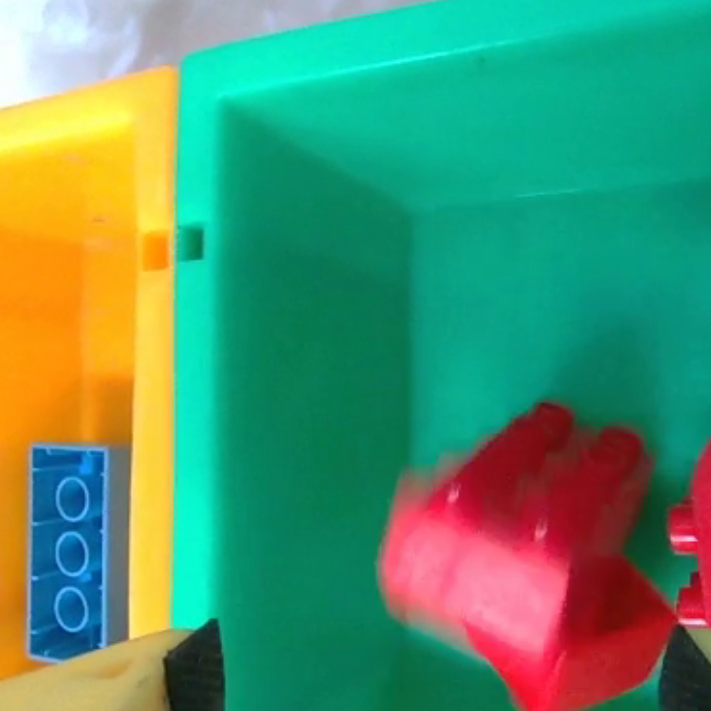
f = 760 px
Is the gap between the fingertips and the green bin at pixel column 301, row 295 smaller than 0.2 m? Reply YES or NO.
YES

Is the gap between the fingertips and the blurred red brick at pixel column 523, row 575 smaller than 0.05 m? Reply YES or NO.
YES

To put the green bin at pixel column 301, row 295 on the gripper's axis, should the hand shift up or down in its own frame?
up

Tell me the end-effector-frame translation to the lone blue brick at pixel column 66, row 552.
left 0.109 m, down 0.070 m, forward 0.110 m

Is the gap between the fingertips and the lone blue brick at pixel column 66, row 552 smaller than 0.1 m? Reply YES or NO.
NO

